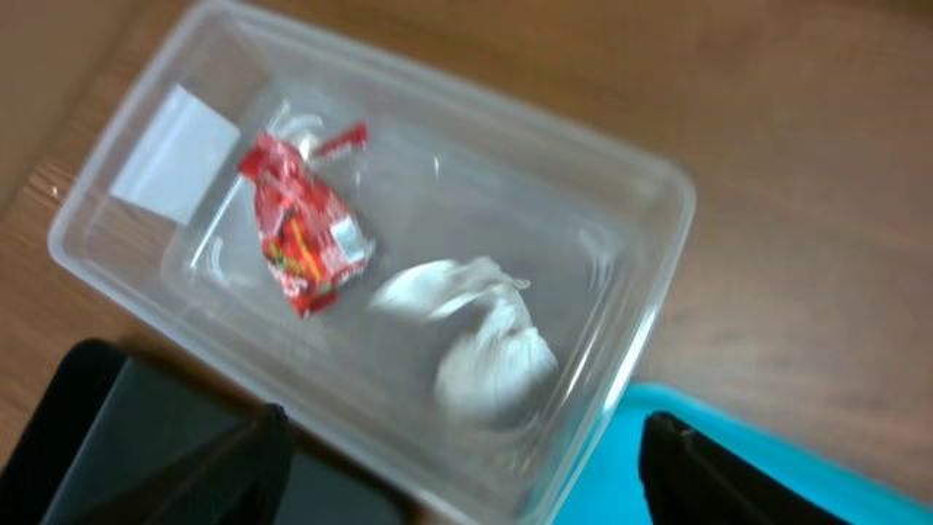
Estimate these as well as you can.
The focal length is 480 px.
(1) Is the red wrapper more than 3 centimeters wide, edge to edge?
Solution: Yes
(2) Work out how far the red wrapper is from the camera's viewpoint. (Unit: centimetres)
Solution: 32.5
